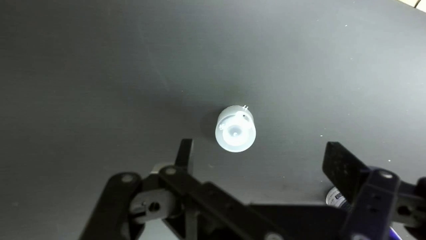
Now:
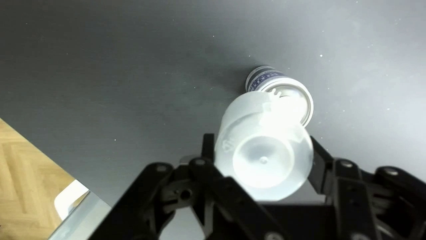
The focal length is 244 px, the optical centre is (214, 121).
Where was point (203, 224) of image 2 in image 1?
on the gripper
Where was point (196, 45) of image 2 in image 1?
[272, 187]
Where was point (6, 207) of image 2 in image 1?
out of view
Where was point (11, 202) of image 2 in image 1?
out of view
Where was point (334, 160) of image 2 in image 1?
on the gripper
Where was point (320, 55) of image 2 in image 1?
[389, 160]
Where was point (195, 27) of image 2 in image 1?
[266, 175]
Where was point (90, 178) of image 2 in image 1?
out of view
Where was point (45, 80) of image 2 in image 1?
out of view
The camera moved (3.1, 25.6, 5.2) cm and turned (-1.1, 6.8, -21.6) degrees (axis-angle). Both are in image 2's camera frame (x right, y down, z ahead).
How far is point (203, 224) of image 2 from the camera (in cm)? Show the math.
Same point in image 1: it moves with the camera, so can't triangulate
Depth by eye ≈ 11.1 cm
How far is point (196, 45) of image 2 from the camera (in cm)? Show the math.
Same point in image 1: (272, 187)
Lens distortion: small
Without the rotation = (272, 187) rotated by (1.1, -6.8, 21.6) degrees = (216, 192)
Disparity in y = 192 - 45 = 147 px
Pixels from centre = 192 - 121 = 71 px
Depth = (focal length * move down - pixels from centre * move ahead) / disparity = (244 * 25.6 - 71 * 5.2) / 147 = (6246.4 - 369.2) / 147 = 5877.2 / 147 = 40.0 cm
